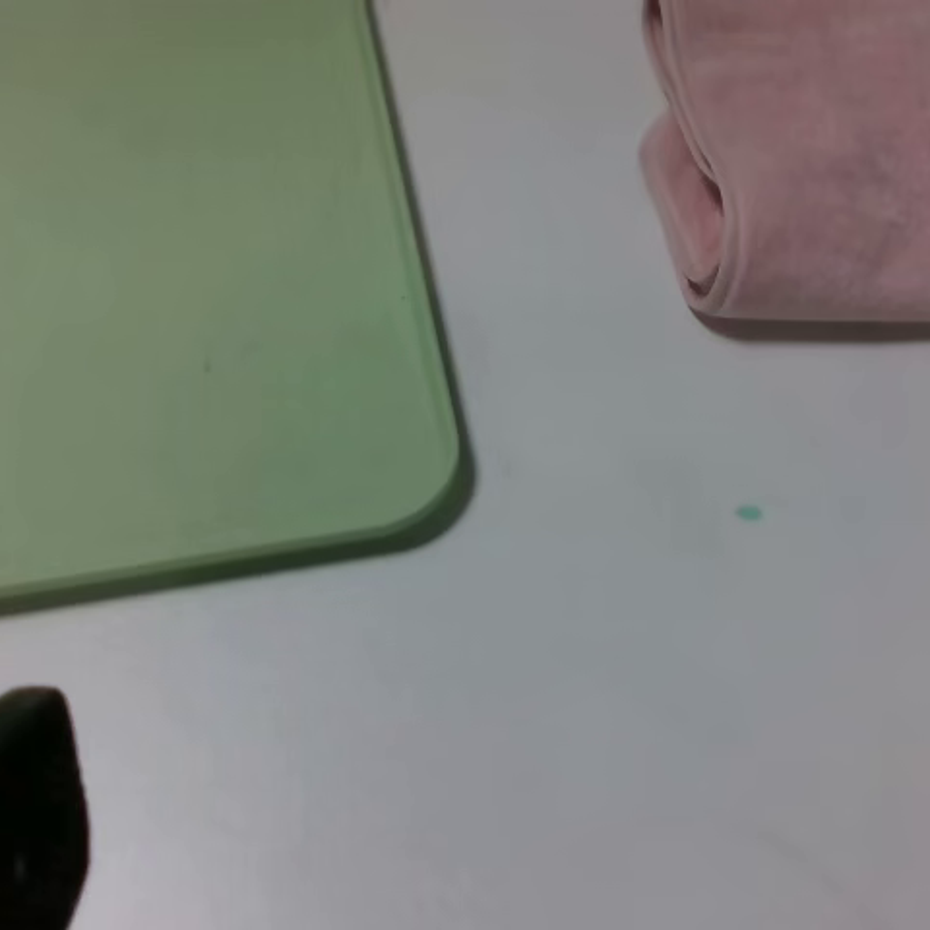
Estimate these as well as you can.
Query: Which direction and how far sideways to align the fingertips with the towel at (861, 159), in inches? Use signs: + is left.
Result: -4.4
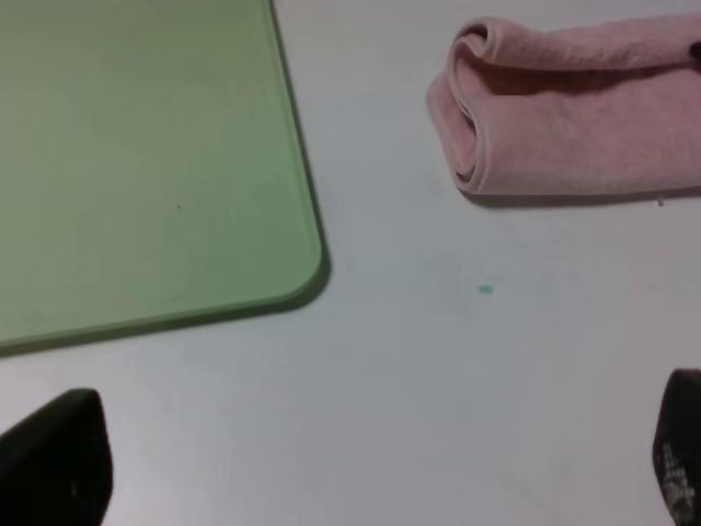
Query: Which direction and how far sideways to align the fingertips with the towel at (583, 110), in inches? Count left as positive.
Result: -5.2
